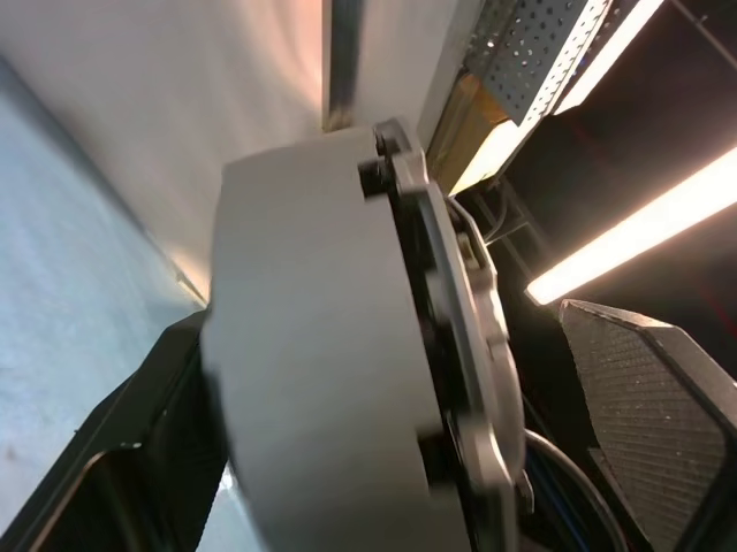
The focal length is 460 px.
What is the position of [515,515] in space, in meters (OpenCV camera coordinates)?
(0.019, 0.031, 0.058)

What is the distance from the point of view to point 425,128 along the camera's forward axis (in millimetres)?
715

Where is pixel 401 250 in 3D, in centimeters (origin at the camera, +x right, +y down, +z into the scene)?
(0.5, -0.4, 6.5)

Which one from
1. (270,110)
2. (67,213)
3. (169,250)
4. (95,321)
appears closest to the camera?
(95,321)

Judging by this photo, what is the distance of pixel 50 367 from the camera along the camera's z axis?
0.890ft

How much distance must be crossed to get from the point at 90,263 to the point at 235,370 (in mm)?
458

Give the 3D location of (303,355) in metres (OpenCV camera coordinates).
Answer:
(-0.009, 0.011, 0.065)

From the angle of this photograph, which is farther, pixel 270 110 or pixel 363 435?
pixel 270 110

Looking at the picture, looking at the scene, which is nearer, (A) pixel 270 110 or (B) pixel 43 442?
(B) pixel 43 442

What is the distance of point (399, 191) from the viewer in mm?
68

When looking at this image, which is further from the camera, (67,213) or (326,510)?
(67,213)

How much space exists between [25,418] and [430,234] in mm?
251

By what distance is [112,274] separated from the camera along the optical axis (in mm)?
498

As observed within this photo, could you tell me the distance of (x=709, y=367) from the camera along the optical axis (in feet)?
0.216

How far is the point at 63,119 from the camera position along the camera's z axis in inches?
20.66

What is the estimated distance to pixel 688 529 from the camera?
0.207ft

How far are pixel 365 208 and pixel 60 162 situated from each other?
568mm

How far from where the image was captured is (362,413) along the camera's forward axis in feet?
0.205

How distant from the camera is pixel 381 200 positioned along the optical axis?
0.224 feet

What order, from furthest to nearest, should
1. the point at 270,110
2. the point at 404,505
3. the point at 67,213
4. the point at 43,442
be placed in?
the point at 270,110 → the point at 67,213 → the point at 43,442 → the point at 404,505

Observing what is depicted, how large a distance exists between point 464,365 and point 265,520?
3.6cm

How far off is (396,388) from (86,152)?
65.4 centimetres
